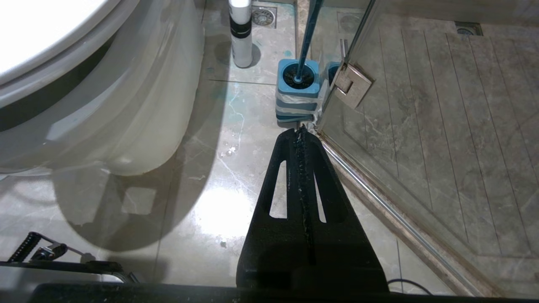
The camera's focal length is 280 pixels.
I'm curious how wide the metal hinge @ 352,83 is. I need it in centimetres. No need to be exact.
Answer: Around 6 centimetres
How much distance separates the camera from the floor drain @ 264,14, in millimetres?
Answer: Around 968 millimetres
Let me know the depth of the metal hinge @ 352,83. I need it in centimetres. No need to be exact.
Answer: Around 50 centimetres
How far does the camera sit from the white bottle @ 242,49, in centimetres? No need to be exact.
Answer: Around 79 centimetres
